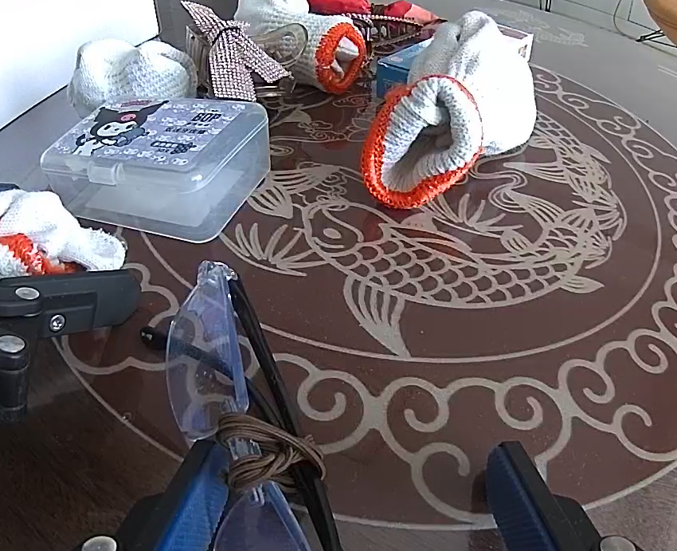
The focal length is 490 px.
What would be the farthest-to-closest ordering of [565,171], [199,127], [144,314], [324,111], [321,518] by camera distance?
[324,111] > [565,171] > [199,127] > [144,314] > [321,518]

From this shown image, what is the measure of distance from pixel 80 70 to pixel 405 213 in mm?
176

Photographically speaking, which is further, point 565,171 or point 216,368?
point 565,171

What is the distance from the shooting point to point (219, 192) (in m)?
0.175

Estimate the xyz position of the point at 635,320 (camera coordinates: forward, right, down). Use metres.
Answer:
(0.151, 0.106, 0.014)

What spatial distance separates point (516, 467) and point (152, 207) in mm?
152

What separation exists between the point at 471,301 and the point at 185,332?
0.093 meters

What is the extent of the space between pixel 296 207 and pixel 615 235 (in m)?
0.133

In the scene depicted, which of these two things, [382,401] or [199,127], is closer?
[382,401]

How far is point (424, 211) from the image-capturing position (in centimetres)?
19.1

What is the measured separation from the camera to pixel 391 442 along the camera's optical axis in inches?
4.93

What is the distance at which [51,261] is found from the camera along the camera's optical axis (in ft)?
0.478

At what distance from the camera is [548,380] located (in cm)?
13.6

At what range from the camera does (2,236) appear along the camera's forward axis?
0.416 ft

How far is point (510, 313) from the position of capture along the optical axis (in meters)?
0.155

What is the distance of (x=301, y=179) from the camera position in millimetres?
208

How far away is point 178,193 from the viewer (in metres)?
0.166

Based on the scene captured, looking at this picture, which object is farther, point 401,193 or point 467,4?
point 467,4

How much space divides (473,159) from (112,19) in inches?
12.91

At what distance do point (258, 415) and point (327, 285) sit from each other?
0.176ft

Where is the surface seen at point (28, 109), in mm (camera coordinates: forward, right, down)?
(299, -230, -129)

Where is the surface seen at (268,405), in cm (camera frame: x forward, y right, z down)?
(13.0, -1.9, 3.5)

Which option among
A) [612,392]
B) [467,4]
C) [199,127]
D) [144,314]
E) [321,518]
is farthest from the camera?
[467,4]
